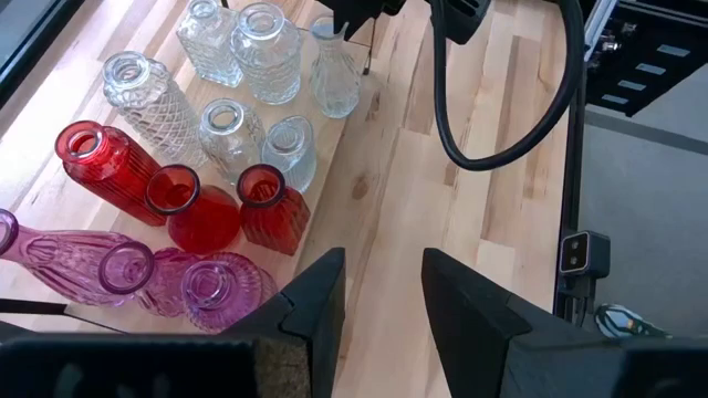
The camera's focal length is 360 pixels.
Is point x=601, y=289 further away from the camera than the vases at x=210, y=210?
Yes

Determine the distance from point x=273, y=176 to the vases at x=210, y=210. Report lengths in meters.
0.082

How far away from the viewer does point x=273, y=176 sit (meters)?
0.281

Point x=593, y=159: how much farther than point x=417, y=255 (meters)?
1.062

Distance of point x=376, y=365 from the lens (meters)?
0.378

Is point x=524, y=74 more remote from the camera than point x=426, y=190?
Yes

